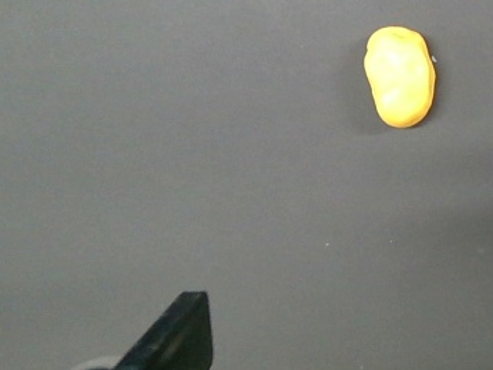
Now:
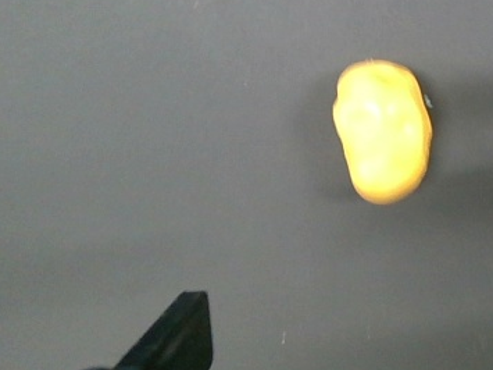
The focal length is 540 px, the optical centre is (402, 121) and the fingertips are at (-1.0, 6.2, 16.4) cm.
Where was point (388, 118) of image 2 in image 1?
[403, 63]
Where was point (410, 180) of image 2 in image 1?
[420, 110]
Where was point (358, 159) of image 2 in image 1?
[381, 93]
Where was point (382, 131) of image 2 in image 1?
[399, 72]
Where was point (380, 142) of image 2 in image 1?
[397, 80]
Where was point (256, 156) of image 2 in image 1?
[307, 99]
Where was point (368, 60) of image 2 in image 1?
[389, 26]
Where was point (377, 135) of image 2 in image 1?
[395, 75]
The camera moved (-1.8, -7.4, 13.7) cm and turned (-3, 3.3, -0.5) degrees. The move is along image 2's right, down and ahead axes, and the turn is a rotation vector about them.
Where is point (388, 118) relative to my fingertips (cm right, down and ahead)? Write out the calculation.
Match in image 1: (403, 63)
Lens distortion: small
With the camera's turn undone = (403, 63) rotated by (3, -3.3, 0.5) degrees = (372, 34)
Shift in y = 34 - 118 = -84 px
Pixels from centre = 34 - 121 = -87 px
Depth = (focal length * move down - pixels from centre * move ahead) / shift = (540 * (-7.4) - (-87) * 13.7) / (-84) = (-3996 - (-1191.9)) / (-84) = -2804.1 / (-84) = 33.4 cm
Right of the camera = (x - centre x) * depth / focal length = (388 - 402) * 33.4 / 540 = -0.9 cm
Down from the camera = (y - centre y) * depth / focal length = (118 - 121) * 33.4 / 540 = -0.2 cm
Offset = (right, down, depth) - fingertips = (-0.9, -0.2, 33.4) - (-1.0, 6.2, 16.4) = (0.1, -6.4, 17.0) cm
If I closed now, would that point be between the fingertips? no
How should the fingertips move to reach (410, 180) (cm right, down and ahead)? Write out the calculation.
Match in image 1: (420, 110)
Lens distortion: small
With the camera's turn undone = (420, 110) rotated by (3, -3.3, 0.5) degrees = (389, 82)
Shift in y = 82 - 180 = -98 px
Pixels from centre = 82 - 121 = -39 px
Depth = (focal length * move down - pixels from centre * move ahead) / shift = (540 * (-7.4) - (-39) * 13.7) / (-98) = (-3996 - (-534.3)) / (-98) = -3461.7 / (-98) = 35.3 cm
Right of the camera = (x - centre x) * depth / focal length = (410 - 402) * 35.3 / 540 = 0.5 cm
Down from the camera = (y - centre y) * depth / focal length = (180 - 121) * 35.3 / 540 = 3.9 cm
Offset = (right, down, depth) - fingertips = (0.5, 3.9, 35.3) - (-1.0, 6.2, 16.4) = (1.5, -2.3, 18.9) cm
If I closed now, would that point be between the fingertips? no
